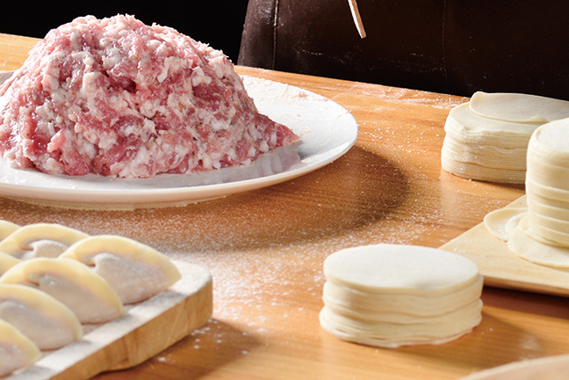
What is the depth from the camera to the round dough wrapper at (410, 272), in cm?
151.1
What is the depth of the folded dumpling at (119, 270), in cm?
150.0
